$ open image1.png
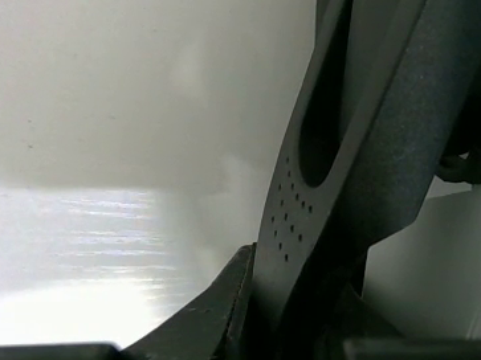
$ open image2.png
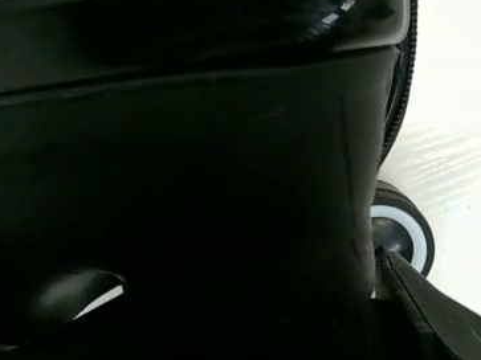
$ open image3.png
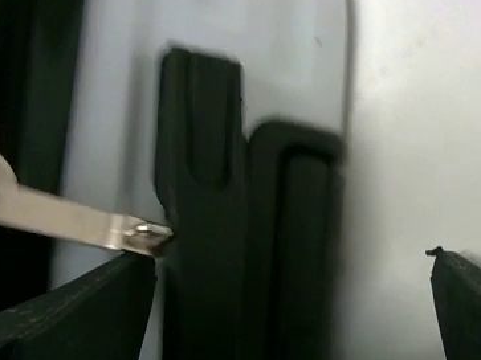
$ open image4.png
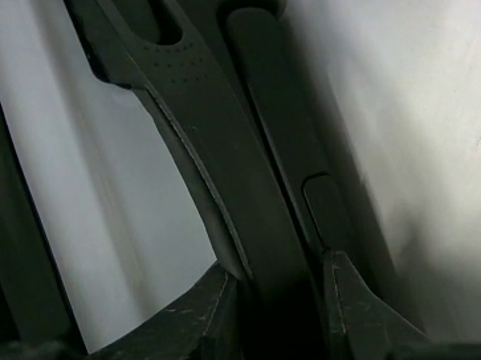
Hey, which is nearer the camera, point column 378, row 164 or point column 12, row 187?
point column 12, row 187
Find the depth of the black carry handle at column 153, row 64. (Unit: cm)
13.2 centimetres
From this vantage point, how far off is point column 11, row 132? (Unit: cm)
14.0 centimetres
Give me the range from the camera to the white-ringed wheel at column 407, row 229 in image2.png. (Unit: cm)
23.9 centimetres
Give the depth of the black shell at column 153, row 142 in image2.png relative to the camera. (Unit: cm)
8.0 centimetres
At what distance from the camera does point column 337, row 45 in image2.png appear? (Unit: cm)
7.3 centimetres
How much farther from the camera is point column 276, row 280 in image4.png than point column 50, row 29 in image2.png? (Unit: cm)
4.6 centimetres
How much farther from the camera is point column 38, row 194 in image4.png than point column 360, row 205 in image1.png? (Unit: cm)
5.6 centimetres
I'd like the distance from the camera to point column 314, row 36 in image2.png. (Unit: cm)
7.1 centimetres
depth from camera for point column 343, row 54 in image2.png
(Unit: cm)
7.3 centimetres
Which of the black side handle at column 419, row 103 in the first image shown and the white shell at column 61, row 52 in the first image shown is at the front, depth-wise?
the black side handle
